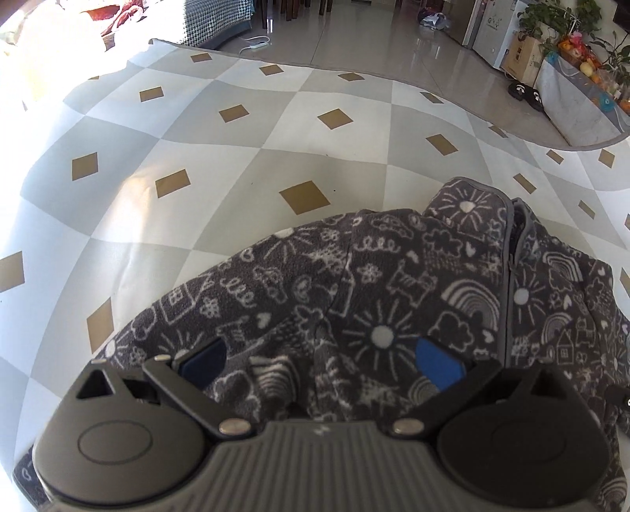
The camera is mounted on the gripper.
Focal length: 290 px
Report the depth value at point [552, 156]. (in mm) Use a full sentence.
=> Relative to the camera, point [552, 156] sits at a depth of 492 mm.
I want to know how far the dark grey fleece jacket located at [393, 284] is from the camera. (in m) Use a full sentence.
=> The dark grey fleece jacket located at [393, 284] lies at roughly 0.205 m from the camera.
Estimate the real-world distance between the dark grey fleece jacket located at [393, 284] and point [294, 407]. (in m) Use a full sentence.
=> Going straight from the dark grey fleece jacket located at [393, 284] to point [294, 407] covers 0.107 m.
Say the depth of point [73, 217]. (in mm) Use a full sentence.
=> Relative to the camera, point [73, 217] sits at a depth of 274 mm.
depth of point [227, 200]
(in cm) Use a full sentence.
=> In camera coordinates, point [227, 200] has a depth of 29.9 cm.
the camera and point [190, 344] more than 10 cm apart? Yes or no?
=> yes
